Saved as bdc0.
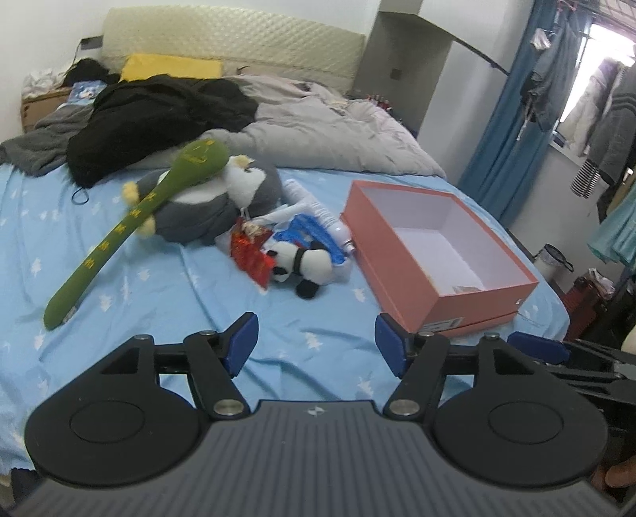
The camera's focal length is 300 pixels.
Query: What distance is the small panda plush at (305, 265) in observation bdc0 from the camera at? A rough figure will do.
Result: ~0.46 m
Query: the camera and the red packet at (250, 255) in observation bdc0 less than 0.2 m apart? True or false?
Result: False
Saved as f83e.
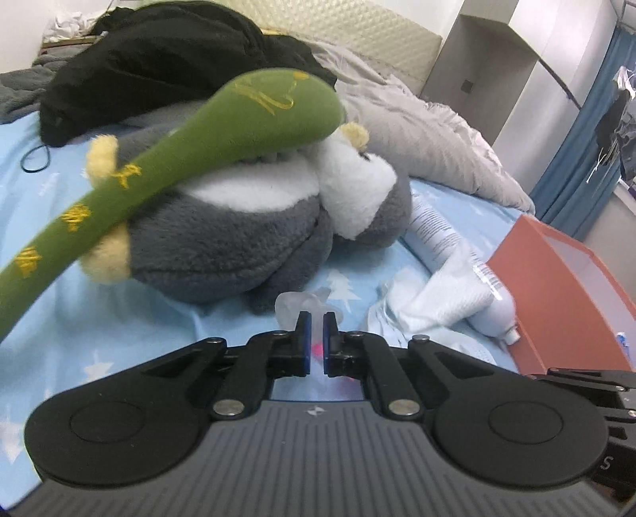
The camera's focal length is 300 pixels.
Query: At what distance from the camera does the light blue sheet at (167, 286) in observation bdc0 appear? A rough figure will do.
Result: ~0.42 m
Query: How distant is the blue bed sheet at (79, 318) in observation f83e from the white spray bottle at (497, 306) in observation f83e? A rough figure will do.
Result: ~0.38 m
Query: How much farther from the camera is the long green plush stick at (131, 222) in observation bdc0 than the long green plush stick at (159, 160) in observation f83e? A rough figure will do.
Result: 0.25 m
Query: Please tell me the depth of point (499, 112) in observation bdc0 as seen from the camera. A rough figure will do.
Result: ~1.98 m
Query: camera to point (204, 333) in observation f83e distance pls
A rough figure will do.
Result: ~0.17 m
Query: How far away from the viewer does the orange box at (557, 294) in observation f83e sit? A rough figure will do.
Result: ~0.24 m
